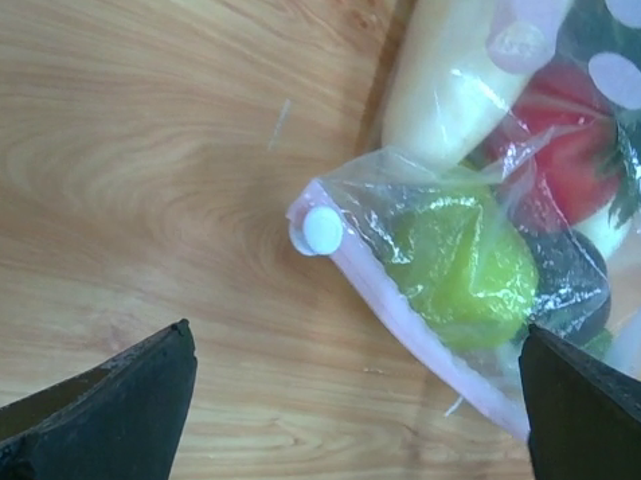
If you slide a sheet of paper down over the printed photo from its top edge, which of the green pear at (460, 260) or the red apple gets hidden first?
the red apple
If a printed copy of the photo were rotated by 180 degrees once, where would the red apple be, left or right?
left
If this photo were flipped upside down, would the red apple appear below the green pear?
yes
